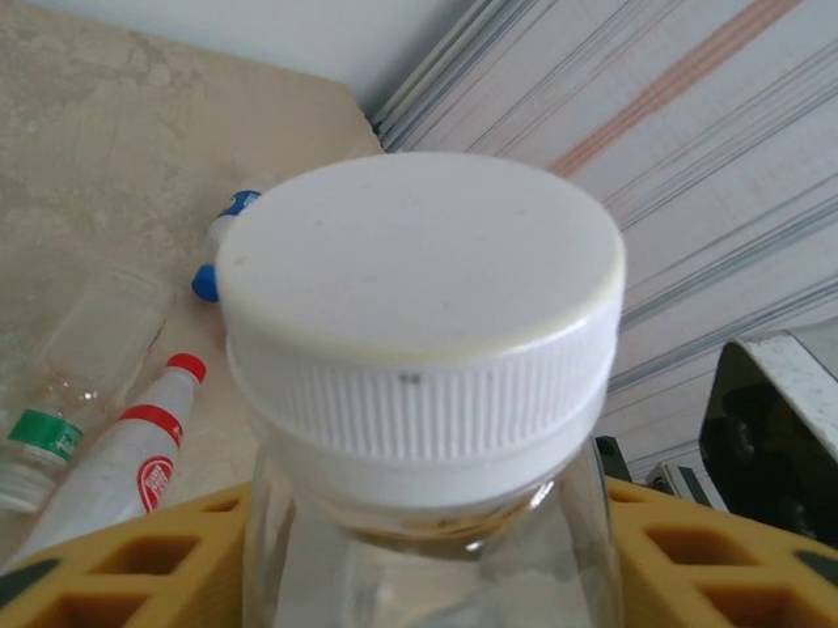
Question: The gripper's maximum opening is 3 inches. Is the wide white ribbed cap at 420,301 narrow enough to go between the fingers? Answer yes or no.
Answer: Yes

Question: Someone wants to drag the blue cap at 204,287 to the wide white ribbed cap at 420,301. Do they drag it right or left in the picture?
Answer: Right

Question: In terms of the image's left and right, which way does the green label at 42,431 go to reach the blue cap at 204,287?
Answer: Right

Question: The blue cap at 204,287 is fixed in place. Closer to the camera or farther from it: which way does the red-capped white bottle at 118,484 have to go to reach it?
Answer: Farther

